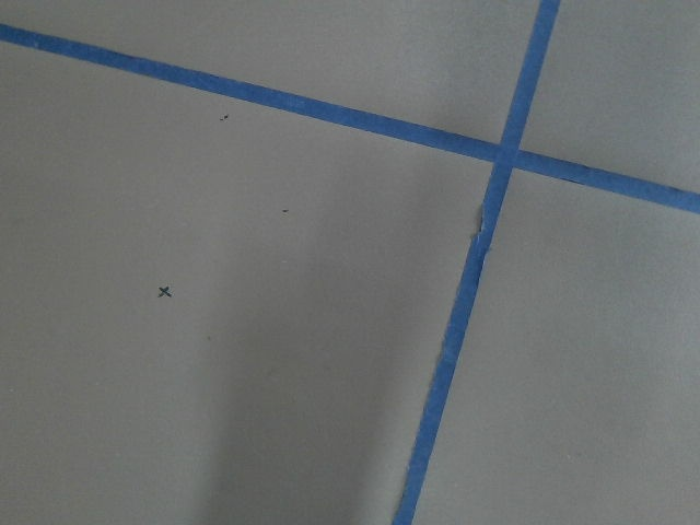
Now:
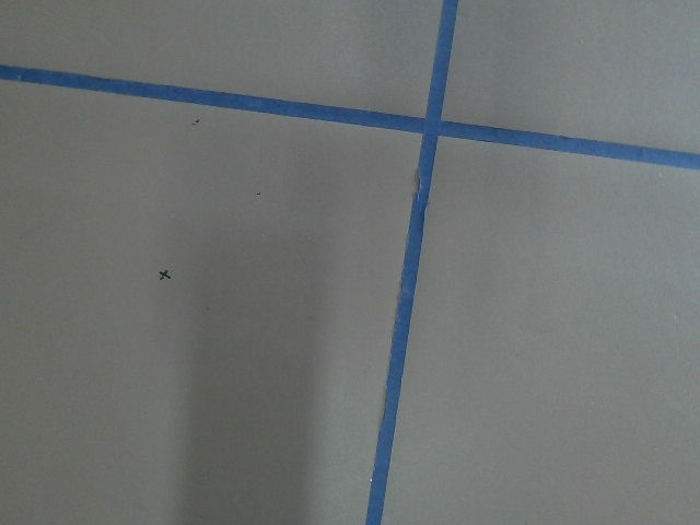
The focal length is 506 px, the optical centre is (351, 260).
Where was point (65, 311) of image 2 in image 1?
[47, 317]
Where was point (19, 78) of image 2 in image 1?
[34, 45]
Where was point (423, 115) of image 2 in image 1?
[498, 140]
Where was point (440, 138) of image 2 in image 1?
[514, 171]
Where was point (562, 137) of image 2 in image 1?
[672, 188]
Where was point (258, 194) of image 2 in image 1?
[285, 211]
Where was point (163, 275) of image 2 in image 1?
[163, 291]
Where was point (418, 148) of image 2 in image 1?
[486, 179]
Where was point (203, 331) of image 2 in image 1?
[199, 365]
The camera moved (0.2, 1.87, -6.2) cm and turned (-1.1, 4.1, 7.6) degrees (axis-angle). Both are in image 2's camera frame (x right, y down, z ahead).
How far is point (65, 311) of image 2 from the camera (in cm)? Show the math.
In image 1: (47, 317)
Lens distortion: small
Corrected for the turn = (47, 317) rotated by (1.1, -4.1, -7.6) degrees = (7, 354)
Disparity in x = 7 − 65 = -58 px
Pixels from centre = 7 − 351 = -344 px
Depth = (focal length × move right − pixels from centre × move ahead) / disparity = (506 × 0.2 − (-344) × (-6.2)) / (-58) = (101.2 − 2132.8) / (-58) = -2031.6 / (-58) = 35.0 cm
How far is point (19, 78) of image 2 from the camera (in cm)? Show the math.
In image 1: (34, 45)
Lens distortion: small
Corrected for the turn = (34, 45) rotated by (1.1, -4.1, -7.6) degrees = (-50, 71)
Disparity in x = -50 − 19 = -69 px
Pixels from centre = -50 − 351 = -401 px
Depth = (focal length × move right − pixels from centre × move ahead) / disparity = (506 × 0.2 − (-401) × (-6.2)) / (-69) = (101.2 − 2486.2) / (-69) = -2385 / (-69) = 34.6 cm
